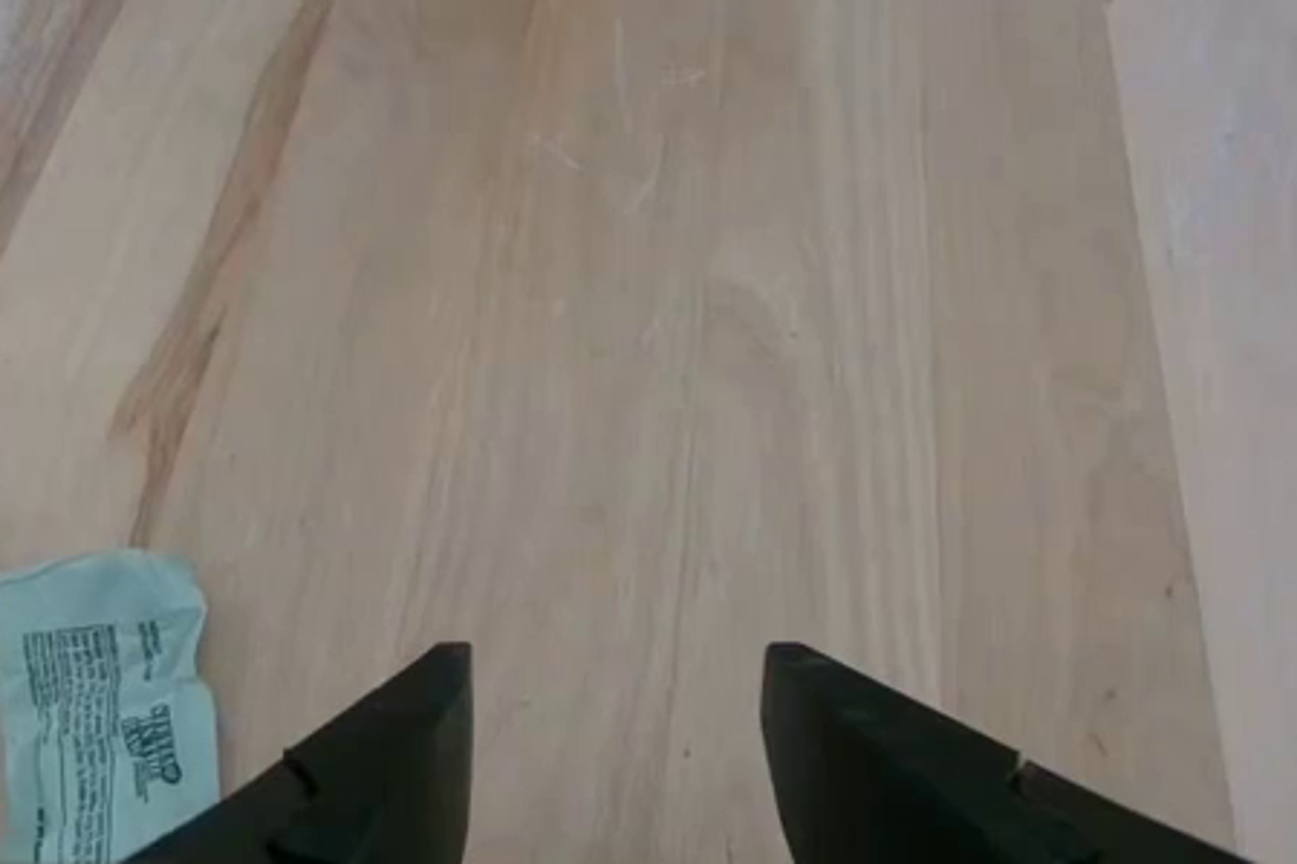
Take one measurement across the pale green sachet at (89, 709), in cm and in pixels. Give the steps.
True size: about 3.3 cm
Opposite edges: (2, 716), (212, 700)
Size in pixels = sqrt((212 - 2)^2 + (716 - 700)^2) = 211 px
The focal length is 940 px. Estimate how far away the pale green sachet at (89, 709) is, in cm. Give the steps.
Depth = focal length * true size / size in pixels = 940 * 3.3 / 211 = 14.7 cm
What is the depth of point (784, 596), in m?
0.16
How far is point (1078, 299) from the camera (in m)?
0.19
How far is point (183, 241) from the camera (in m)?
0.19
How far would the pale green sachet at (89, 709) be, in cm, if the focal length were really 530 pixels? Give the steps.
Depth = focal length * true size / size in pixels = 530 * 3.3 / 211 = 8.3 cm
